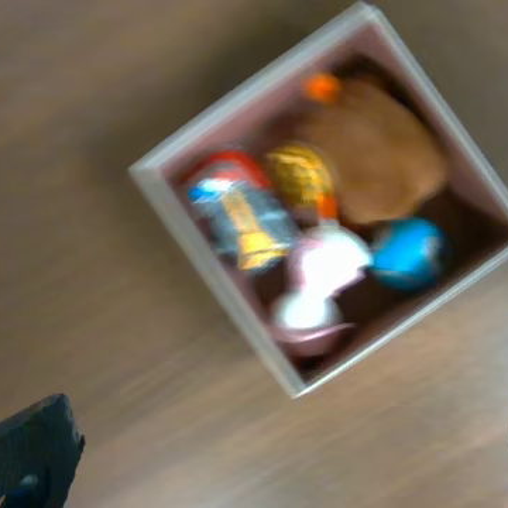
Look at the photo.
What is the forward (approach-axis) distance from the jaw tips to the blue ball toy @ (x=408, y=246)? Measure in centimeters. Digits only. 23.7
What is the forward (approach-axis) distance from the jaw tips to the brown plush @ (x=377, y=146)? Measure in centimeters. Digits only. 23.7
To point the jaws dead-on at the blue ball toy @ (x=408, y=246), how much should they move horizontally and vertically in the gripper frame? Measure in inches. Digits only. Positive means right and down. [+3.1, +2.8]
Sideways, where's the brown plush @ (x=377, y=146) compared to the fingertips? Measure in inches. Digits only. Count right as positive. +2.0
